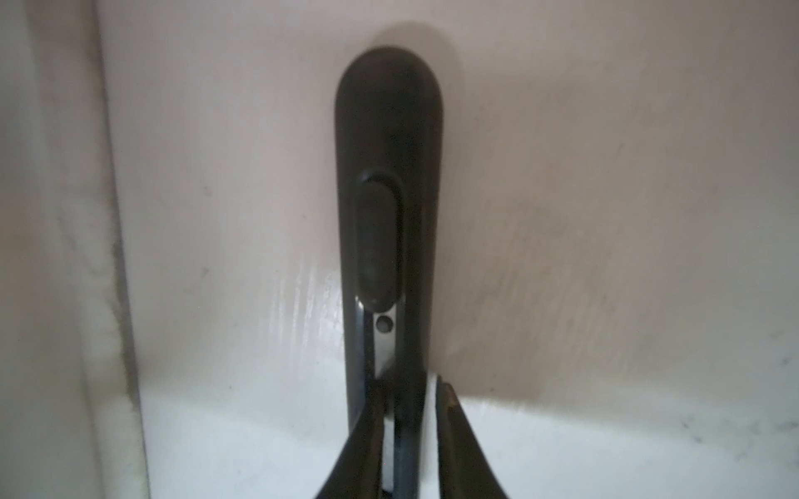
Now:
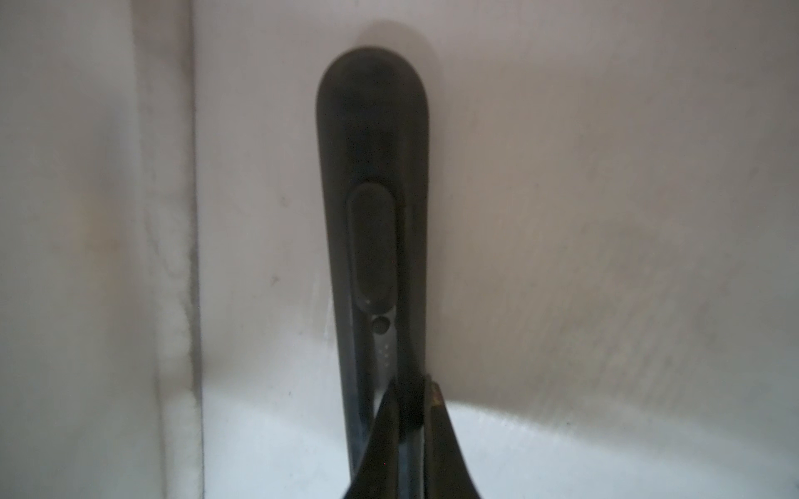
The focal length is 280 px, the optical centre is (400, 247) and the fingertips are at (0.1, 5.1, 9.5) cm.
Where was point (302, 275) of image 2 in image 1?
[232, 265]
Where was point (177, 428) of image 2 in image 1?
[113, 435]
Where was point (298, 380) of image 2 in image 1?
[238, 373]
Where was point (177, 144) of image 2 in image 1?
[89, 135]
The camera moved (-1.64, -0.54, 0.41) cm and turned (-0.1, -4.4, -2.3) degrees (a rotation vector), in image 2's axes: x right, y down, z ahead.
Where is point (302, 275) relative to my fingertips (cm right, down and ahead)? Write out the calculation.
Match in image 1: (232, 265)
Lens distortion: small
With the camera's turn undone = (232, 265) rotated by (0.1, 4.4, 2.3) degrees = (259, 258)
Disparity in x = 259 − 302 = -43 px
Pixels from centre = 259 − 400 = -141 px
Depth = (focal length × move right − pixels from centre × move ahead) / disparity = (280 × (-1.64) − (-141) × 0.41) / (-43) = (-459.2 − (-57.81)) / (-43) = -401.39 / (-43) = 9.3 cm
Right of the camera = (x − centre x) × depth / focal length = (302 − 400) × 9.3 / 280 = -3.3 cm
Down from the camera = (y − centre y) × depth / focal length = (275 − 247) × 9.3 / 280 = 0.9 cm
From the fingertips = (right, down, depth) − fingertips = (-3.3, 0.9, 9.3) − (0.1, 5.1, 9.5) = (-3.4, -4.2, -0.2) cm
Would closing now pinch that exact spot? no
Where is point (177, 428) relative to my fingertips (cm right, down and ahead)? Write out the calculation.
Match in image 1: (113, 435)
Lens distortion: small
With the camera's turn undone = (113, 435) rotated by (0.1, 4.4, 2.3) degrees = (148, 411)
Disparity in x = 148 − 177 = -29 px
Pixels from centre = 148 − 400 = -252 px
Depth = (focal length × move right − pixels from centre × move ahead) / disparity = (280 × (-1.64) − (-252) × 0.41) / (-29) = (-459.2 − (-103.32)) / (-29) = -355.88 / (-29) = 12.3 cm
Right of the camera ≈ -9.8 cm
Down from the camera ≈ 7.5 cm
From the fingertips = (right, down, depth) − fingertips = (-9.8, 7.5, 12.3) − (0.1, 5.1, 9.5) = (-9.9, 2.4, 2.8) cm
Would closing now pinch that exact spot? no
